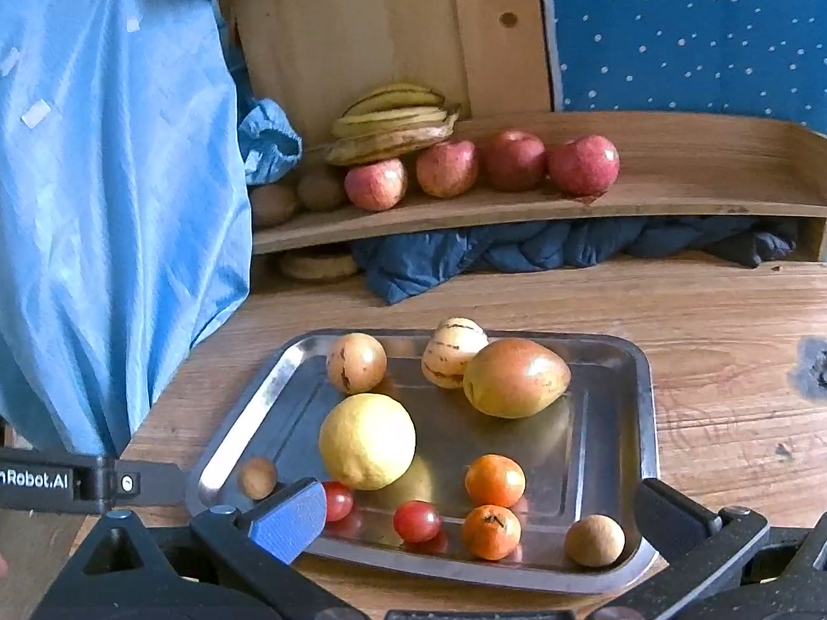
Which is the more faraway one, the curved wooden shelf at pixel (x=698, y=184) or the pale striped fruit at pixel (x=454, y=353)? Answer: It's the curved wooden shelf.
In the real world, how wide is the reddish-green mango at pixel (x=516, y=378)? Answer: Somewhere near 6.1cm.
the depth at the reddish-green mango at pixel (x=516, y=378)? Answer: Its depth is about 28.8cm.
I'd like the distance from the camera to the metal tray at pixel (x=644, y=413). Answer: 28.6cm.
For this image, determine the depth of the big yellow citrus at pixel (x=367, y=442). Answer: I'd estimate 25.2cm.
